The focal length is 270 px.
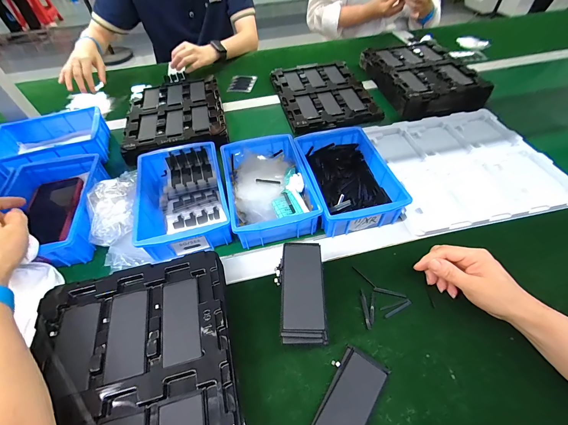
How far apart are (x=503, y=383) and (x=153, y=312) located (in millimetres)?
414

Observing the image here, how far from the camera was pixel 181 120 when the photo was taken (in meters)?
0.62

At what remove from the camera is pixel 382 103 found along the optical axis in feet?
2.24

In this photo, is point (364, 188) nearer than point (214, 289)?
No

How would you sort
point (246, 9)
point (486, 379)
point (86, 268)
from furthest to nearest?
1. point (246, 9)
2. point (86, 268)
3. point (486, 379)

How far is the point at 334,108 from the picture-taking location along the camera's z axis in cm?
66.0

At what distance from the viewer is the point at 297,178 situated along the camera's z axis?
0.45m

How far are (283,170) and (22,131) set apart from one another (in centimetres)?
57.4

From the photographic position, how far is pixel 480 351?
0.32 m

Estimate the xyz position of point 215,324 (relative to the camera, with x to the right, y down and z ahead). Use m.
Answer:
(-0.079, 0.130, 0.313)

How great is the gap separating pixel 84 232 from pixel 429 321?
50.7cm

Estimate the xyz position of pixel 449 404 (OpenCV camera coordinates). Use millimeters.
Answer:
(180, 209, 292)

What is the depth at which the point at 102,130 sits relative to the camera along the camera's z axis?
0.58m

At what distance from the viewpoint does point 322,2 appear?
1046mm

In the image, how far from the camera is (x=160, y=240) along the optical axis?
36.5 cm

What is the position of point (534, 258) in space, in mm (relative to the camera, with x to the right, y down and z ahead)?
(396, 73, 425)

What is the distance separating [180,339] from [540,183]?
65.0 centimetres

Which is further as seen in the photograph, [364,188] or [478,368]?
[364,188]

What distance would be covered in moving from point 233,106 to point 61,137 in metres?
0.39

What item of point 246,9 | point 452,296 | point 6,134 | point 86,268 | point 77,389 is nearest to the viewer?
point 77,389

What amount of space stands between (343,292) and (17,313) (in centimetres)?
41.7

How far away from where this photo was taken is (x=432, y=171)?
51.2 centimetres

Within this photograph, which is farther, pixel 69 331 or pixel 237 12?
pixel 237 12
